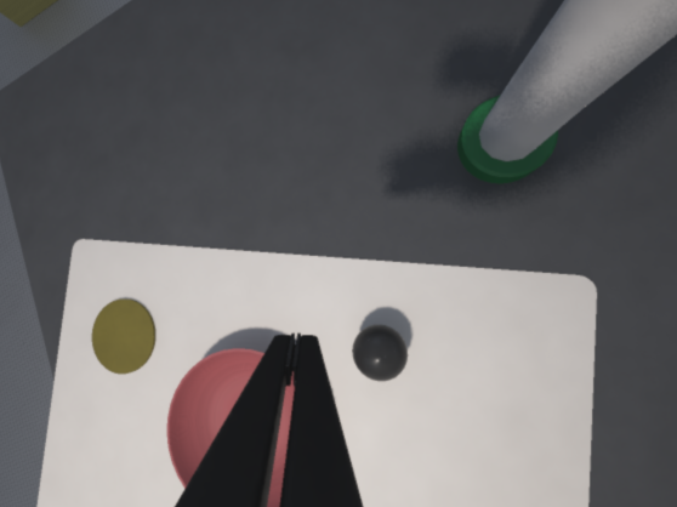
(1) Can you tell how far the ball at 380,353 is from the camera? Reply in plain English.
Solution: Looks like 27.0 cm.
(2) Estimate depth: the coaster at 124,336. Reply in plain English.
Solution: I'd estimate 36.7 cm.
(3) Judge whether the point at 329,115 lies more than 50 cm away from the camera. (yes/no)
Solution: no
